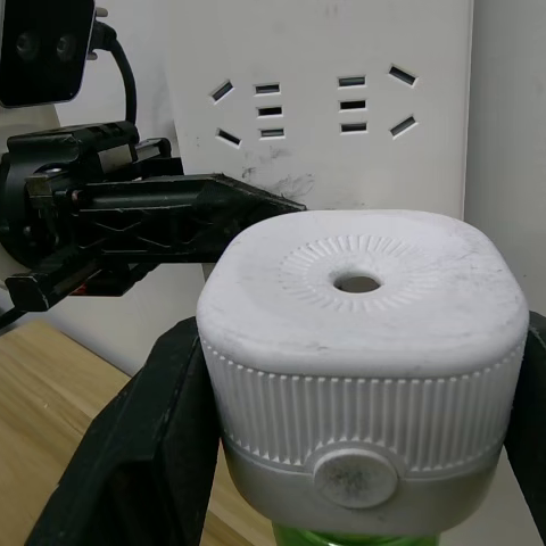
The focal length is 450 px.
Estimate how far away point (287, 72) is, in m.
0.12
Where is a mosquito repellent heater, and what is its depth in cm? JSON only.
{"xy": [360, 340], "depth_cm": 6.4}
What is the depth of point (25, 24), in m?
0.12
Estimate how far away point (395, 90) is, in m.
0.12
